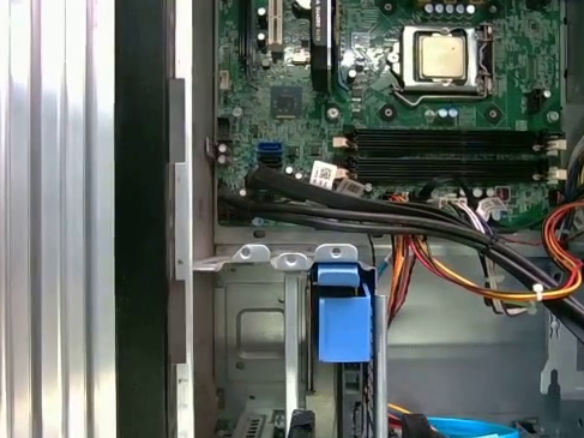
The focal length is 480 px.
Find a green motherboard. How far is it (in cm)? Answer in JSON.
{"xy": [282, 124], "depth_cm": 33.2}
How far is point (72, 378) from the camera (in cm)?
34.4
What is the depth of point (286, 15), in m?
0.329
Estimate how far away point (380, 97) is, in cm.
33.4
